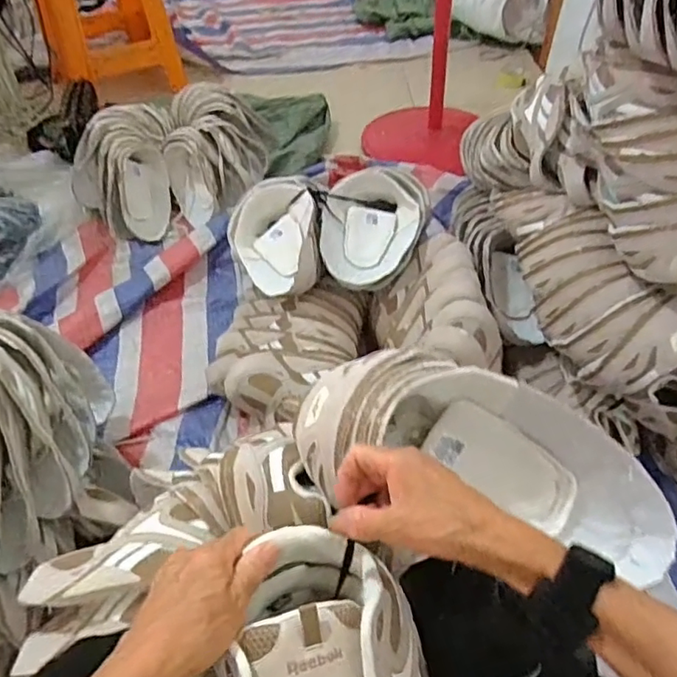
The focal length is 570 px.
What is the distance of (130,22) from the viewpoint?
6.103 feet

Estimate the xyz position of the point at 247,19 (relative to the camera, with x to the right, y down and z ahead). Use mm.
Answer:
(-337, -1180, 2096)

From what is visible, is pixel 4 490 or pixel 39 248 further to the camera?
pixel 39 248

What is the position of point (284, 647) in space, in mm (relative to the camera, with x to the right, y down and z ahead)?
(-32, 183, 335)

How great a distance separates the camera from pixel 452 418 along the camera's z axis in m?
0.490

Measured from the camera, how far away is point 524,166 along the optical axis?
3.003ft

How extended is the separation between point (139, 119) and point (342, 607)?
129.0 cm

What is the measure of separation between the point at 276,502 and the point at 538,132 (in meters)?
0.714

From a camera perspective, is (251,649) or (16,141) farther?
(16,141)

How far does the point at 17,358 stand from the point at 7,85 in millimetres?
1145

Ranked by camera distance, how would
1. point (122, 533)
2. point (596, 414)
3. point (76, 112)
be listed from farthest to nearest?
point (76, 112)
point (596, 414)
point (122, 533)

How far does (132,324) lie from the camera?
1.070 m

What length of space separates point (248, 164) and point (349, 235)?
47.9 cm

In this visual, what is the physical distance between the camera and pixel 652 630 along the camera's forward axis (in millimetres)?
282

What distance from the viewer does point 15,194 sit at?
1.310m

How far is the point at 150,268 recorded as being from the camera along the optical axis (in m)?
1.135

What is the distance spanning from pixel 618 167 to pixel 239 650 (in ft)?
2.137

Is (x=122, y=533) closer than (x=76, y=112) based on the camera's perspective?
Yes

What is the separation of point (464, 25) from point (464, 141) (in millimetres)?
1148

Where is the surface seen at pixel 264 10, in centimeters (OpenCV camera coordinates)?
(-28.1, -124.4, 215.0)

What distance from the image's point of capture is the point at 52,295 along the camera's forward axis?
114.8cm

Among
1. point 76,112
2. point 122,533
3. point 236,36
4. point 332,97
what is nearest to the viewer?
point 122,533

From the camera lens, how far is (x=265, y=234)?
3.349 ft
